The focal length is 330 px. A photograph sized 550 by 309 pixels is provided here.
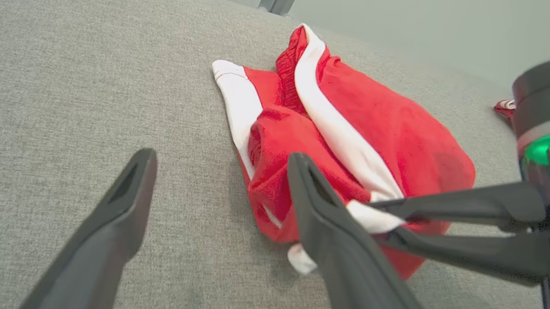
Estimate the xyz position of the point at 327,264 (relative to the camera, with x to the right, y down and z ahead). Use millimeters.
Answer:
(12, 25, 79)

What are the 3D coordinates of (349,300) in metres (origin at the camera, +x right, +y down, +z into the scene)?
(0.014, 0.029, 0.069)

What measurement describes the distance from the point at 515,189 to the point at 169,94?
201mm

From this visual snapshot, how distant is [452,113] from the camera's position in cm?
43.0

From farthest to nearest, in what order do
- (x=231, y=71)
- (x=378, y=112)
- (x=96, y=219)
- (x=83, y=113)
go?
(x=231, y=71)
(x=378, y=112)
(x=83, y=113)
(x=96, y=219)

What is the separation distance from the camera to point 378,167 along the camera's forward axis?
200 mm

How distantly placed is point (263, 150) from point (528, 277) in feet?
0.420

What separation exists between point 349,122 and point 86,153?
0.167 meters

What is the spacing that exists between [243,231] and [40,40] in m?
0.195

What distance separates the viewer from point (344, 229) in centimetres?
7.9

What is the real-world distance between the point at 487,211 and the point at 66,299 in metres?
0.171

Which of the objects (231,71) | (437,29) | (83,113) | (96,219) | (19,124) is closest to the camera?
(96,219)

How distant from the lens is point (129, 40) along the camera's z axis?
24.7cm

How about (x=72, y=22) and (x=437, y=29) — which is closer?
(x=72, y=22)

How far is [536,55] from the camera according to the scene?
39.24 inches

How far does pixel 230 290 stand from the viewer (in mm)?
171

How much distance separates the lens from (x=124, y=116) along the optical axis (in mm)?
199

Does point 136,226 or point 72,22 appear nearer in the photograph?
point 136,226

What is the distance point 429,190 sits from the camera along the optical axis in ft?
0.679

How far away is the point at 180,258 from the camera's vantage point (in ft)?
0.545

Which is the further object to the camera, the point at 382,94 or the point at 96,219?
the point at 382,94

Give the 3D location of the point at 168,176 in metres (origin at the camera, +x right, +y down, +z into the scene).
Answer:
(-0.063, 0.013, 0.189)
